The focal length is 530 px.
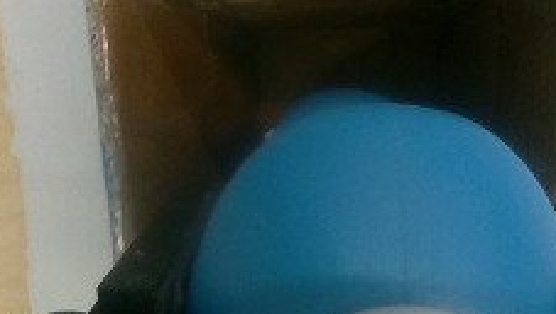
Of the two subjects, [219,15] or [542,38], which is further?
[219,15]

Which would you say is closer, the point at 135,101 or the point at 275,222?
the point at 275,222

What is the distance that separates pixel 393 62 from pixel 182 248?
0.211m

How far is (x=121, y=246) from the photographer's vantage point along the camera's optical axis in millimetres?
122

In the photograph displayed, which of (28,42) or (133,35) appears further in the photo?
(28,42)

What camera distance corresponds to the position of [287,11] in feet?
0.674

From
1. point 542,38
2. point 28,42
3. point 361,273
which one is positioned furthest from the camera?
point 28,42

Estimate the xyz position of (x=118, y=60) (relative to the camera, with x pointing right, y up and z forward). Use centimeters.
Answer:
(-3.5, 2.1, 12.2)

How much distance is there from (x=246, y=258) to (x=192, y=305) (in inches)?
0.45

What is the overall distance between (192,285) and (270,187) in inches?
0.75

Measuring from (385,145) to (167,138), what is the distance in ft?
0.263

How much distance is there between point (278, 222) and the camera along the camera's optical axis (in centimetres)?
7.7

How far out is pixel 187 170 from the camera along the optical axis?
0.160 m

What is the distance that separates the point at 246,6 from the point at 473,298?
0.470 feet

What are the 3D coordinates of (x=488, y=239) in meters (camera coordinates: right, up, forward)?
(0.030, -0.012, 0.074)

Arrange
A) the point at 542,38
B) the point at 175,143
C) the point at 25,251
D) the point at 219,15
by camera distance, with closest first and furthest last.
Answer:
the point at 542,38 → the point at 175,143 → the point at 219,15 → the point at 25,251

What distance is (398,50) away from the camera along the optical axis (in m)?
0.271

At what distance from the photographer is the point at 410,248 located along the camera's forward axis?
71mm

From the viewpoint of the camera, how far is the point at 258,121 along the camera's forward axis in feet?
0.904

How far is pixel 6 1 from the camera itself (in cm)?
30.2

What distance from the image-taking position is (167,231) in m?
0.090

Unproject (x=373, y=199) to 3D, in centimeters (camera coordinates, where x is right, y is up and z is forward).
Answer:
(1.4, -0.6, 7.5)
